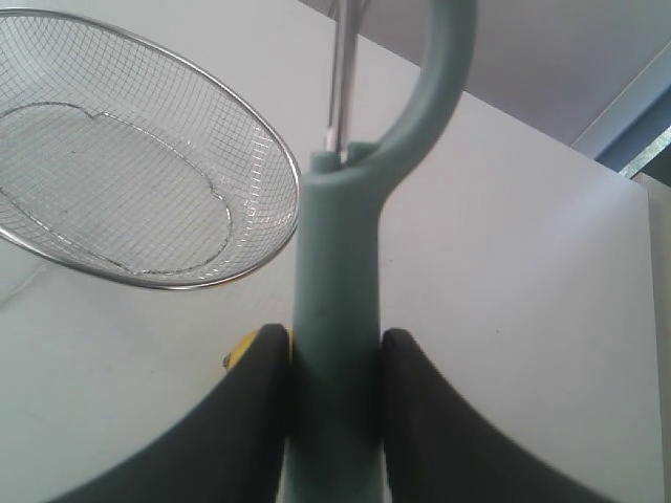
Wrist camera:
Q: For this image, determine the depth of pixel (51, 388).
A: The picture puts pixel (51, 388) at a depth of 329 mm.
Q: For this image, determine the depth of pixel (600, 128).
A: The picture puts pixel (600, 128) at a depth of 1085 mm.
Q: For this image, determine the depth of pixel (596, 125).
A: The picture puts pixel (596, 125) at a depth of 1084 mm.
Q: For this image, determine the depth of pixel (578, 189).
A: The picture puts pixel (578, 189) at a depth of 647 mm.
